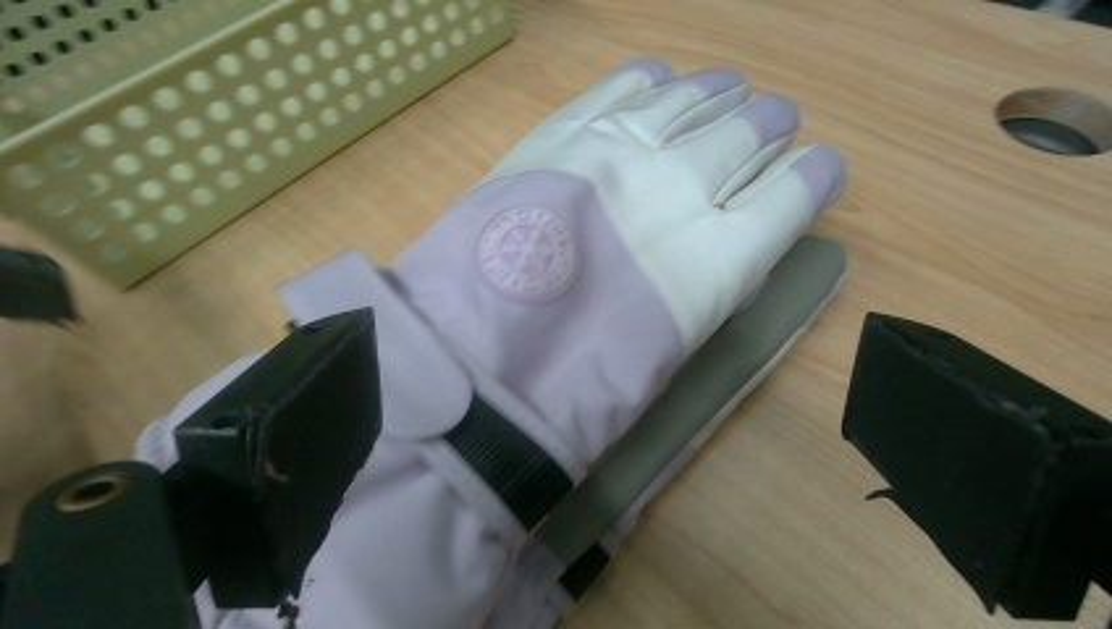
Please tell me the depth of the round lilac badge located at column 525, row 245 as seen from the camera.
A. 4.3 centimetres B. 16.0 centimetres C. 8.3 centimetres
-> B
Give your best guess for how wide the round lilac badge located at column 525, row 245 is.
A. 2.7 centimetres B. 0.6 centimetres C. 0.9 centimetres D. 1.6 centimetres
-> A
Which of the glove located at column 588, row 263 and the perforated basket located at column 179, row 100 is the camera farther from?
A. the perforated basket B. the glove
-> A
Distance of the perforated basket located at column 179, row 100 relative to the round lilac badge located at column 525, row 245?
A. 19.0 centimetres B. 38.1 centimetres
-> A
